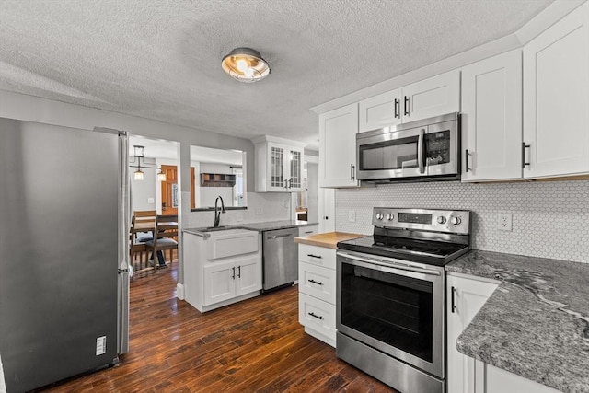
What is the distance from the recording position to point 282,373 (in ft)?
6.33

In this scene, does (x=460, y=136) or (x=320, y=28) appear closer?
(x=320, y=28)

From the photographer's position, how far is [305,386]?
1795 mm

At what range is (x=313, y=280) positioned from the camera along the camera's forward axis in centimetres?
236

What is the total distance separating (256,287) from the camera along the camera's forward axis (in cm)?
337

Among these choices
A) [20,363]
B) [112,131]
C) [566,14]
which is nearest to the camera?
[566,14]

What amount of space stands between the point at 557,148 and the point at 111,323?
304 cm

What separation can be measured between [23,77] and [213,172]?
5.72 meters

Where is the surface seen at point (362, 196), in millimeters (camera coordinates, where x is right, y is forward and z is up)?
(685, 2637, 0)

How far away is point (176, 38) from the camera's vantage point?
153 cm

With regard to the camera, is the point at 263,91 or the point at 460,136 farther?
the point at 263,91

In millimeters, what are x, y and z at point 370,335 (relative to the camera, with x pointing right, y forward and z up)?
(546, 1871, -999)

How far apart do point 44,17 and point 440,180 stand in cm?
265

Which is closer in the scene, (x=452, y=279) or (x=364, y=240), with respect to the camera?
(x=452, y=279)

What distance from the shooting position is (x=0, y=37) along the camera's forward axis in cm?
152

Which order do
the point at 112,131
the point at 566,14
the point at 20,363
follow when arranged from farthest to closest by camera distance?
the point at 112,131 > the point at 20,363 > the point at 566,14

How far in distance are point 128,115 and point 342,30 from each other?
104 inches

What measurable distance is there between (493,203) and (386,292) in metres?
0.99

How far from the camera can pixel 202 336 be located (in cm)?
244

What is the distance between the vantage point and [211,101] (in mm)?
2580

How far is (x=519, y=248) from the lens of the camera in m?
1.73

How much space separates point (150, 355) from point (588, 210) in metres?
3.20

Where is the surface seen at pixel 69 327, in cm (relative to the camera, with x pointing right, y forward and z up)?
(-156, 180, -91)
